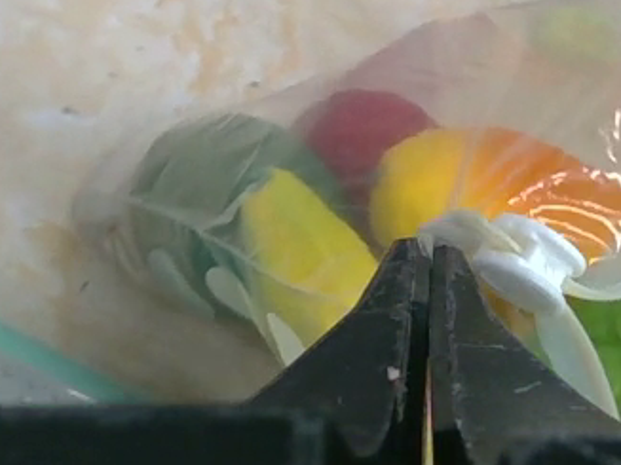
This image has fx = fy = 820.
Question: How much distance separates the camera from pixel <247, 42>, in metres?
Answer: Roughly 0.388 m.

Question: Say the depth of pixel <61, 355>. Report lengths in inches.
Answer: It's 11.2 in away.

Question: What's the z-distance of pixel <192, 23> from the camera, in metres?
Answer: Around 0.380 m.

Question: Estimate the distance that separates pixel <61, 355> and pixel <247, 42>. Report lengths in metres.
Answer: Approximately 0.173 m.

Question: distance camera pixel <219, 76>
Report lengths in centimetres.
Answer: Estimated at 37.3 cm.

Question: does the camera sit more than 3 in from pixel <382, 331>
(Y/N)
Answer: Y

